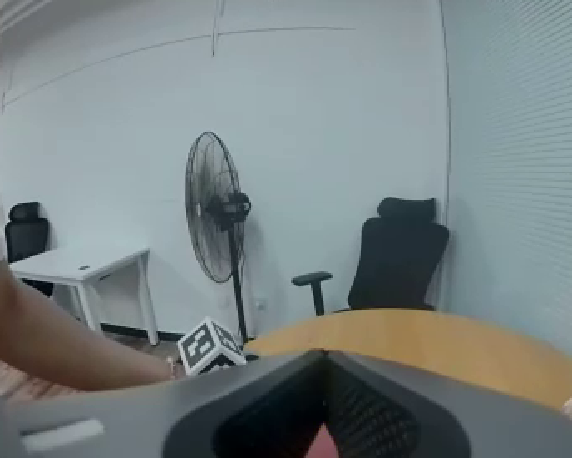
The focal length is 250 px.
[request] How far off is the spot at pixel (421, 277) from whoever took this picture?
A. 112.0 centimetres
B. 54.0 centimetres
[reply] A. 112.0 centimetres
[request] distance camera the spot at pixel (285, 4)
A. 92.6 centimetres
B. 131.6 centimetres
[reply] B. 131.6 centimetres
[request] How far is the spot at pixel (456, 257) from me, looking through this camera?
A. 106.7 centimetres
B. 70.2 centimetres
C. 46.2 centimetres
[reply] A. 106.7 centimetres
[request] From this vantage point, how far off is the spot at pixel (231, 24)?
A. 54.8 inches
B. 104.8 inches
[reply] A. 54.8 inches
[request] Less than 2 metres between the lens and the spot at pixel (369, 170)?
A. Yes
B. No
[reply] A. Yes
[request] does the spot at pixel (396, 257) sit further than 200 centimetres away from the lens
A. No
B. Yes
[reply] A. No
